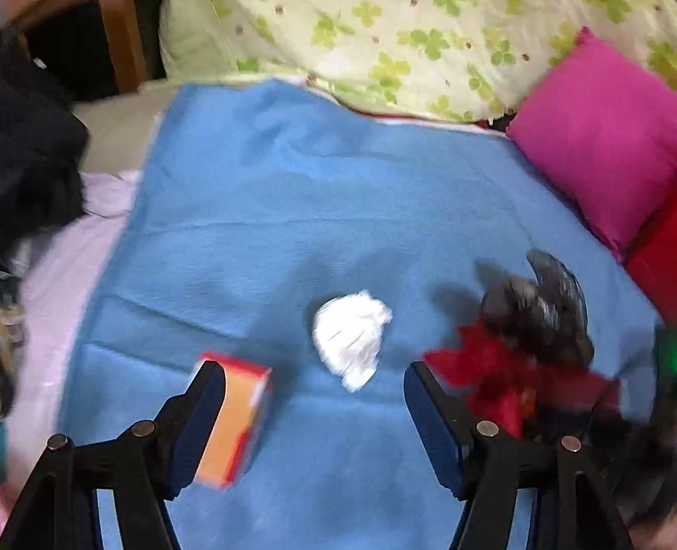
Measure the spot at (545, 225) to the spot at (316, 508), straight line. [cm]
44.5 cm

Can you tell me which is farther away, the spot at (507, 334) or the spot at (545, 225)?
the spot at (545, 225)

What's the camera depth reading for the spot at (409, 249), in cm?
33.1 cm

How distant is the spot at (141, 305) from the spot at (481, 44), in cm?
92.9 cm

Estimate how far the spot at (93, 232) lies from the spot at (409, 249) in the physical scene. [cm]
41.6 cm

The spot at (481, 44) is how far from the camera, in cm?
59.8 cm

